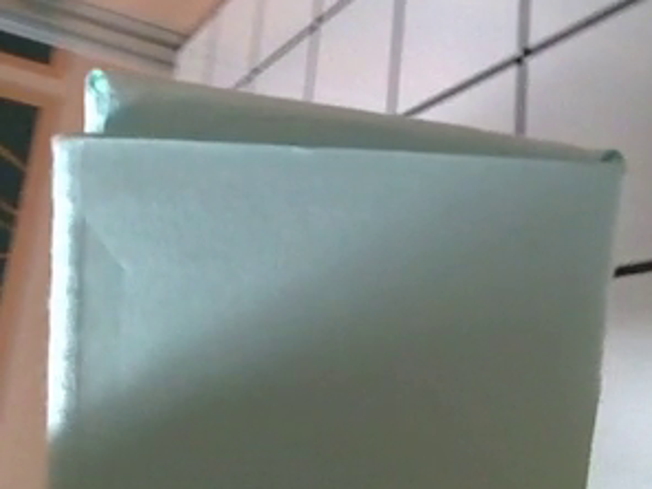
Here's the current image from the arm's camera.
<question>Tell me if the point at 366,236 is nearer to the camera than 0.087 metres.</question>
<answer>Yes</answer>
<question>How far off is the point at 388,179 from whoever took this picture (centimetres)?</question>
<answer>6.0 centimetres</answer>
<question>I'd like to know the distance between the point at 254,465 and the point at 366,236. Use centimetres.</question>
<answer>1.8 centimetres</answer>
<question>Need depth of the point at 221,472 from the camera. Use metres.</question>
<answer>0.061 metres</answer>
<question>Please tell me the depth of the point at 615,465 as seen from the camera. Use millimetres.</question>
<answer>284 millimetres</answer>
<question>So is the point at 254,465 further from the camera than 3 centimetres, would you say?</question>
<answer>Yes</answer>
